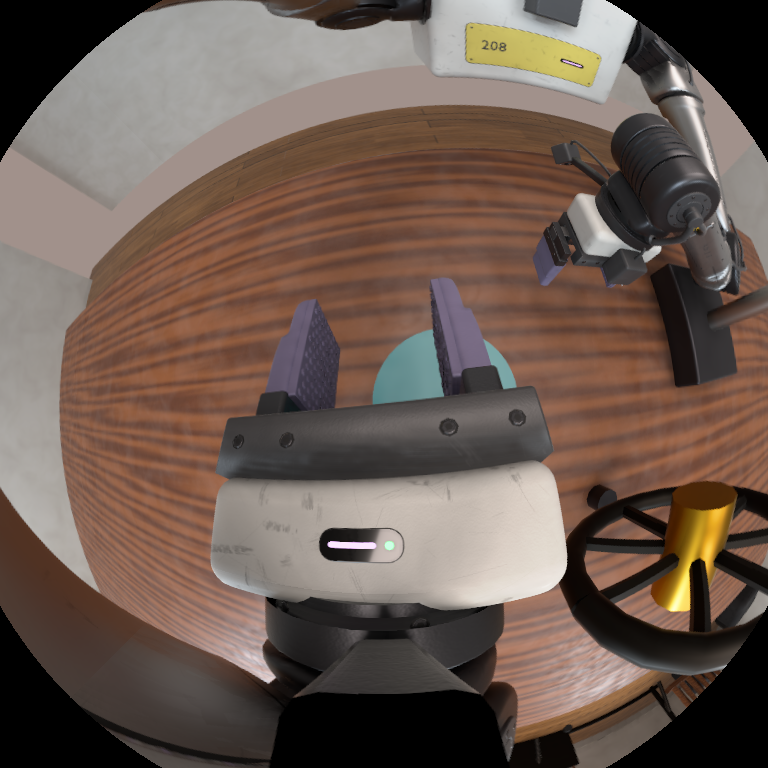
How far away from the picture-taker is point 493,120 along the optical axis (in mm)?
1194

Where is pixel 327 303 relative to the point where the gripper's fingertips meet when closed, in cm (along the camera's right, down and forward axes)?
(-7.6, -7.9, 22.5)

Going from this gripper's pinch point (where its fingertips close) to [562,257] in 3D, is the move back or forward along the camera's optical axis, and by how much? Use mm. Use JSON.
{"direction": "forward", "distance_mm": 64}

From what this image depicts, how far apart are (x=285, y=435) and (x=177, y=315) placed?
1.735 feet

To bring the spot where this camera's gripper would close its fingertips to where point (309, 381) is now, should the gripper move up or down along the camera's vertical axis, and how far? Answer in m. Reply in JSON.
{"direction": "down", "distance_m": 0.031}

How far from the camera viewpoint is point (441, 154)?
1.159ft

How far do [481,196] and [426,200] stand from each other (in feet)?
0.298

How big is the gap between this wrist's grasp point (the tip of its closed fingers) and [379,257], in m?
0.264

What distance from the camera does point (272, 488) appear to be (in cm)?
6.2

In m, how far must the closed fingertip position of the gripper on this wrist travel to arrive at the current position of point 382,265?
0.255

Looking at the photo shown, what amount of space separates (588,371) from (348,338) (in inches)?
13.02

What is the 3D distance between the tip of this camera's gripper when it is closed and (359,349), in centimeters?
21.4

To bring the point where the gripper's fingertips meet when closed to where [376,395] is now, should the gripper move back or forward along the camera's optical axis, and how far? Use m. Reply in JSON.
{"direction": "forward", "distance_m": 0.090}

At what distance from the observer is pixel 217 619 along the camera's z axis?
1.107 feet

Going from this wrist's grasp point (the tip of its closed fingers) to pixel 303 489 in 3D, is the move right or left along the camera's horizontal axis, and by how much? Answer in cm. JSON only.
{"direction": "left", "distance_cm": 1.8}

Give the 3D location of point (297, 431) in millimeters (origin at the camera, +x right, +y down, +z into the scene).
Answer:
(-24, 13, 70)

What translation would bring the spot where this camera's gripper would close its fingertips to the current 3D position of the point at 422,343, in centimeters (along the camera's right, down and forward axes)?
(3.4, -0.1, 8.8)

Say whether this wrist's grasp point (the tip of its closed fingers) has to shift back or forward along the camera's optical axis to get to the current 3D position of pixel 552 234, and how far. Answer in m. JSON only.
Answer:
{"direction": "forward", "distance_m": 0.067}

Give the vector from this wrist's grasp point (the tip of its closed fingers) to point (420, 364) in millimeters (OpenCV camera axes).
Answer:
(32, 17, 87)

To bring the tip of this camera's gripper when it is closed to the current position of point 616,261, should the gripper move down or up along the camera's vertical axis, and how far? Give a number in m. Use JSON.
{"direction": "up", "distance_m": 0.076}
